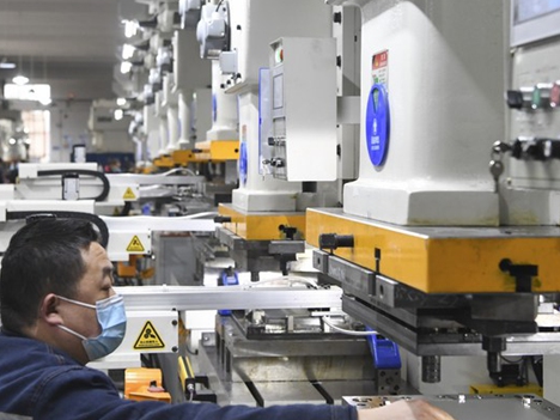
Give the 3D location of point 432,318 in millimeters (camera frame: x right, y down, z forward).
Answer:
(363, 259, 2266)

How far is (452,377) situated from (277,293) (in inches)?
37.7

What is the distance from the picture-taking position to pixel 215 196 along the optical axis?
743 centimetres

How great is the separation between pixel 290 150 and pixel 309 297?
0.56 metres

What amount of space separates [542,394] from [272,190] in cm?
173

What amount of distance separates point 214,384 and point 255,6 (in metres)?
1.98

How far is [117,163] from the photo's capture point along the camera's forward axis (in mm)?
18261

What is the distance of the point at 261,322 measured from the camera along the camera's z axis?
12.3ft

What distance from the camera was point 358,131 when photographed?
12.2 ft

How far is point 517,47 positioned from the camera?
1979 mm

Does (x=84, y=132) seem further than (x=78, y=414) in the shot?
Yes

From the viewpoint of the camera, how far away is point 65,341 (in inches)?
87.3

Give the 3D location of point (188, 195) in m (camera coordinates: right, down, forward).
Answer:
(-0.84, -0.13, 8.65)

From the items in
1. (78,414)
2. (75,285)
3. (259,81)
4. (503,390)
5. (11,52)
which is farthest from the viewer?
(11,52)

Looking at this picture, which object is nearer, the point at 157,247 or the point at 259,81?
the point at 259,81

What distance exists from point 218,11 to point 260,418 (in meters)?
3.62

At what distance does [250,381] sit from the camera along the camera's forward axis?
354 cm

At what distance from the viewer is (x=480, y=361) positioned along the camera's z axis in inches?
156

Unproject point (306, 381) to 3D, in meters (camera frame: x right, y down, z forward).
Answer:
(0.10, 0.65, 3.59)

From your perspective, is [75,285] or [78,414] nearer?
[78,414]

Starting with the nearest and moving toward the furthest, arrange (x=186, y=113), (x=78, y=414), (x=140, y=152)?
(x=78, y=414) < (x=186, y=113) < (x=140, y=152)

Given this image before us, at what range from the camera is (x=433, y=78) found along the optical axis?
7.66 ft

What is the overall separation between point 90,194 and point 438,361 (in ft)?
16.0
